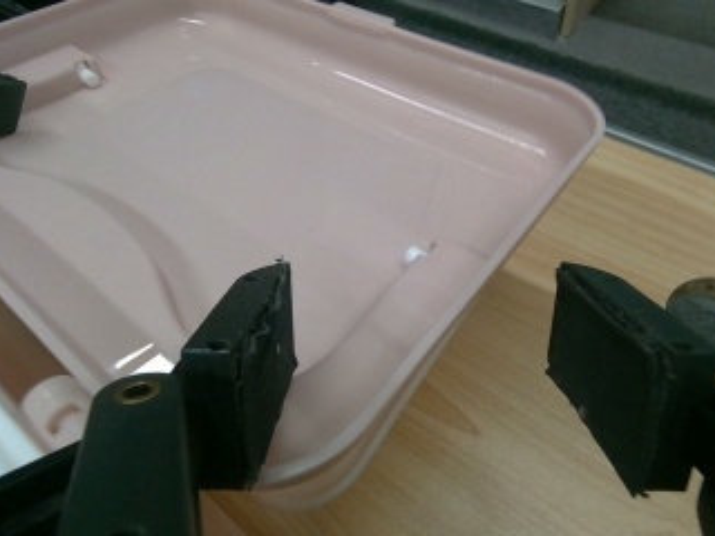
What's the length of the vector from the point at (696, 349) to the point at (83, 284)?
1. 5.6 inches 2. 11.7 inches
1.
Along the optical axis, what's the offset from the point at (112, 135) to the point at (204, 41)?
1. 0.7 inches 2. 3.0 inches 3. 1.4 inches
3.
Who's farther from the camera here, the point at (696, 106) or the point at (83, 284)?
1. the point at (696, 106) 2. the point at (83, 284)
1.
Let me know the depth of the point at (637, 474).
1. 2.8 inches 2. 11.7 inches 3. 5.7 inches 4. 24.0 inches
1.
What's the camera's distance to the point at (696, 349)?
1. 2.5 inches 2. 5.2 inches 3. 1.2 inches 4. 0.6 inches
1.
